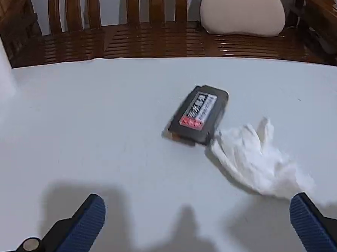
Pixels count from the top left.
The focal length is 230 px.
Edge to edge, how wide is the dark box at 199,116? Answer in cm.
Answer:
5.6 cm.
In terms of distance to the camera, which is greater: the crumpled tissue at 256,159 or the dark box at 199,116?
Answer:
The dark box.
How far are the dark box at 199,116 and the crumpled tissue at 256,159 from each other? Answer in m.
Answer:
0.092 m.
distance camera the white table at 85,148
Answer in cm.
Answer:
27.9 cm.
